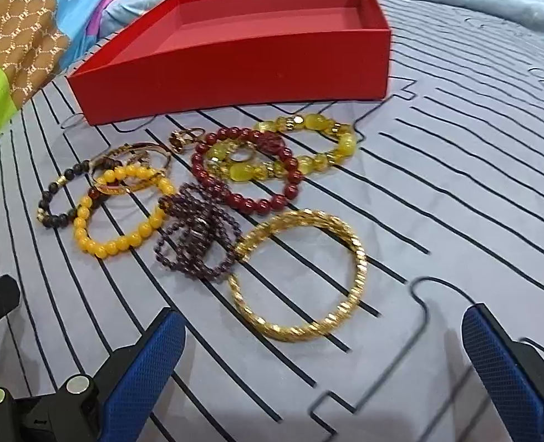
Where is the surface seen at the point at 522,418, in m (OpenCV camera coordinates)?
(0.058, 0.049, 0.056)

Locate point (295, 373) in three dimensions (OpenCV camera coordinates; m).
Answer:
(0.007, 0.056, 0.118)

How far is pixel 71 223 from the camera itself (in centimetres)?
19.0

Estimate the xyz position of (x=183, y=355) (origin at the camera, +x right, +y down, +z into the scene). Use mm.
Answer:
(-37, 54, 129)

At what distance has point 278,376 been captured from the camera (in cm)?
11.8

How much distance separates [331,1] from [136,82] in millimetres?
272

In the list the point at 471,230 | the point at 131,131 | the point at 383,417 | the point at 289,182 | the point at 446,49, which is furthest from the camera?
the point at 446,49

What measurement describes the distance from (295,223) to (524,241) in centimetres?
11.1

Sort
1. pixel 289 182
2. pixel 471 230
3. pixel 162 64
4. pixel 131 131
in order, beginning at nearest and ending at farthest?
pixel 471 230 → pixel 289 182 → pixel 162 64 → pixel 131 131

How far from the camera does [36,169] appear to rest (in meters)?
0.238

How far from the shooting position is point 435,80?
0.223 meters

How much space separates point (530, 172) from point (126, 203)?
0.236 metres

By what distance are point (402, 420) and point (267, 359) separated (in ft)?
0.178

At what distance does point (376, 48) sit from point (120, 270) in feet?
0.621

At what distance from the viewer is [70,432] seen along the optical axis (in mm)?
55

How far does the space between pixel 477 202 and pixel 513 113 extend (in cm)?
9.9

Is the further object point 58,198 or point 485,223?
point 58,198

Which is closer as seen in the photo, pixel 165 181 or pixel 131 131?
pixel 165 181

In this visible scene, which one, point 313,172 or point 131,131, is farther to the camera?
point 131,131

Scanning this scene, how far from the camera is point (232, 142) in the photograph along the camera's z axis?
19.9 cm

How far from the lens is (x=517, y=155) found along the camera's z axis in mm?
163

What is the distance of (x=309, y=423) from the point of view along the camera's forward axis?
0.104 meters

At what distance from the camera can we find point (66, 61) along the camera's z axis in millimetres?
429
